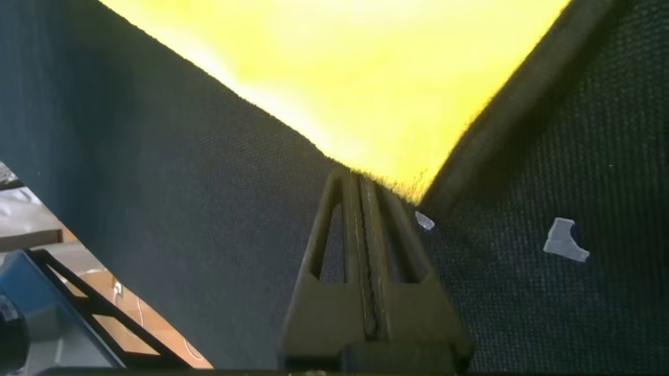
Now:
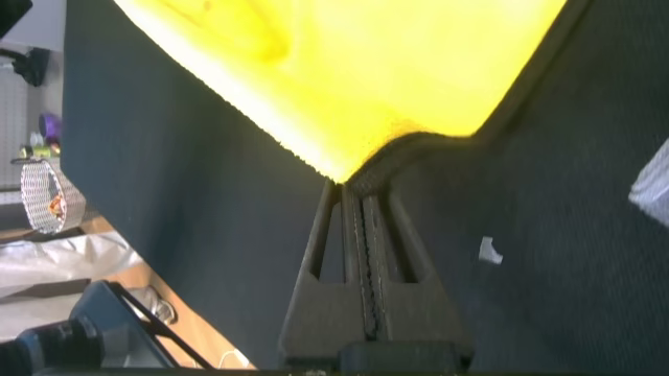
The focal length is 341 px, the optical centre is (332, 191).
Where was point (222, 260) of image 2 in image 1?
[152, 231]
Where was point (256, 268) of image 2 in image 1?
[196, 245]
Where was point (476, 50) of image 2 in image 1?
out of view
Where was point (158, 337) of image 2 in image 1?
[96, 317]
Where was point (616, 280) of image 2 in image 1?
out of view
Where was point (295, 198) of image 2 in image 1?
[239, 147]
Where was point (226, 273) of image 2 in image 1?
[159, 248]
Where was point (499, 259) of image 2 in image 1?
[582, 255]
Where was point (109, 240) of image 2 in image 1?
hidden
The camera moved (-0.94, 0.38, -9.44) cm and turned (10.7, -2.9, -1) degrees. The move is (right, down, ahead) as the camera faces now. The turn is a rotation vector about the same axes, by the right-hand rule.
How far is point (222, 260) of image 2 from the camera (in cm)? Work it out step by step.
In image 1: (152, 231)
Lens distortion: small
With the camera's turn undone = (152, 231) rotated by (-10.7, 2.9, 1) degrees = (166, 293)
Disparity in x = 166 - 222 = -56 px
Pixels from centre = 166 - 332 = -166 px
Depth = (focal length * move right - pixels from centre * move ahead) / disparity = (341 * (-0.94) - (-166) * (-9.44)) / (-56) = (-320.54 - 1567.04) / (-56) = -1887.58 / (-56) = 33.7 cm
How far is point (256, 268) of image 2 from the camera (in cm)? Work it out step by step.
In image 1: (196, 245)
Lens distortion: small
With the camera's turn undone = (196, 245) rotated by (-10.7, 2.9, 1) degrees = (208, 309)
Disparity in x = 208 - 256 = -48 px
Pixels from centre = 208 - 332 = -124 px
Depth = (focal length * move right - pixels from centre * move ahead) / disparity = (341 * (-0.94) - (-124) * (-9.44)) / (-48) = (-320.54 - 1170.56) / (-48) = -1491.1 / (-48) = 31.1 cm
